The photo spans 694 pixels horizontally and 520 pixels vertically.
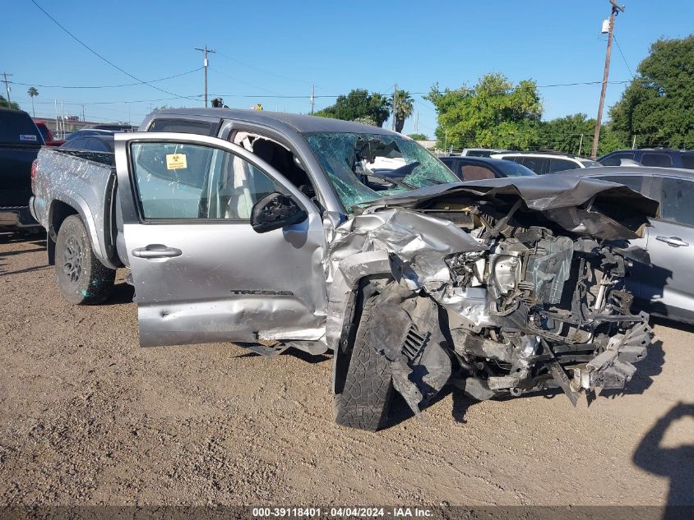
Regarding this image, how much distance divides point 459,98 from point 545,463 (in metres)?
41.1

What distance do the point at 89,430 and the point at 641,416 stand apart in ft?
12.6

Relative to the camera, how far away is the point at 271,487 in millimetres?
3023

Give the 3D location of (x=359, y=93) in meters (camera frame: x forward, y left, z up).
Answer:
(69.75, -1.62, 21.24)

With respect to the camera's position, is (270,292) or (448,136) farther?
(448,136)

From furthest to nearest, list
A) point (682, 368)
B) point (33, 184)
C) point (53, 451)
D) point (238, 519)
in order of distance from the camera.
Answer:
point (33, 184) → point (682, 368) → point (53, 451) → point (238, 519)

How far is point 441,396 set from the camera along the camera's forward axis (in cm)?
420

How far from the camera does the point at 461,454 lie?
3.44m

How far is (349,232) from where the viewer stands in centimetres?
359

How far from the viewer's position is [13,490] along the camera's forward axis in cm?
286

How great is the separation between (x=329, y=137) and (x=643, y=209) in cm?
239

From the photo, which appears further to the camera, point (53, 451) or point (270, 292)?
point (270, 292)

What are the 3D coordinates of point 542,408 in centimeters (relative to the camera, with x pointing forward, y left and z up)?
(409, -146, -111)

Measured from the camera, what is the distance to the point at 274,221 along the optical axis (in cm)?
372

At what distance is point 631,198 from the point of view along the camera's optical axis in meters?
3.64

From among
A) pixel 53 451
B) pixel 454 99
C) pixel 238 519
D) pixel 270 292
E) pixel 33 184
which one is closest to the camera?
pixel 238 519

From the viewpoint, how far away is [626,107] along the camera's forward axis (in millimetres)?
43048

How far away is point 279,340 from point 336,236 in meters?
0.97

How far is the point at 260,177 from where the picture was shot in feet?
13.4

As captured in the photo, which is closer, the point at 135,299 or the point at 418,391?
the point at 418,391

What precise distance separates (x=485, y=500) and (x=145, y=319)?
2590mm

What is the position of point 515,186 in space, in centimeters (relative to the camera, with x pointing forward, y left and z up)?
(329, -101, 44)

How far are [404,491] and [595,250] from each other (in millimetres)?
1886
